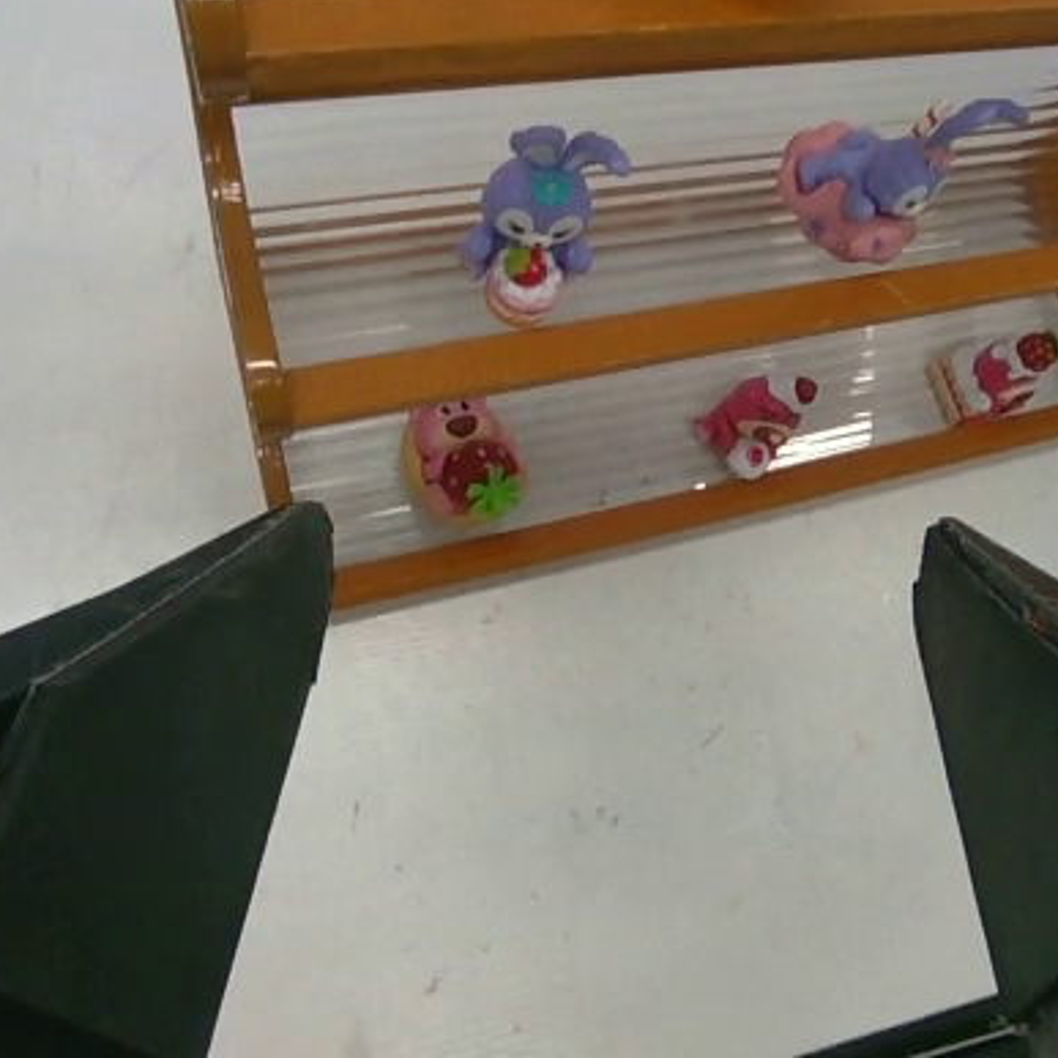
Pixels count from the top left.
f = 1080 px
**Question:** If this photo were rotated a full 360 degrees, would the purple long-eared toy at (537, 203) end up to the right or left of the pink toy at (750, 427)?
(a) right (b) left
**Answer:** b

**Question:** For the shortest reach from an image edge to the pink toy at (750, 427), should the arm enter from the right or left edge?
(a) right (b) left
**Answer:** a

**Question:** If the pink toy at (750, 427) and the purple long-eared toy at (537, 203) swapped places, would the pink toy at (750, 427) end up farther from the camera than it is now?
(a) no (b) yes
**Answer:** a

**Question:** Scanning the photo from top to bottom, which of the purple long-eared toy at (537, 203) or the pink toy at (750, 427) would you reach last?
(a) the purple long-eared toy (b) the pink toy
**Answer:** b

**Question:** Sorting objects by depth in ascending order, with depth measured from the camera, which comes last, the purple long-eared toy at (537, 203) or the pink toy at (750, 427)?
(a) the purple long-eared toy (b) the pink toy
**Answer:** b

